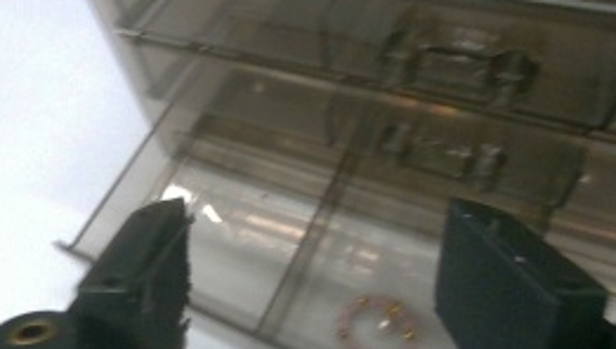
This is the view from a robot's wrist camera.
<question>what depth is the surface at x=105, y=170 at</question>
<answer>23.2 cm</answer>
<question>In this picture, how far from the camera is the surface at x=234, y=206?</question>
<answer>21.2 cm</answer>
<question>For this image, determine the depth of the surface at x=513, y=147.</question>
<answer>14.3 cm</answer>
<question>Where along the depth axis is the surface at x=260, y=24, counting from the camera?</question>
<answer>15.0 cm</answer>
<question>Which of the surface at x=468, y=55 and the surface at x=218, y=281 is the camera farther from?</question>
<answer>the surface at x=218, y=281</answer>
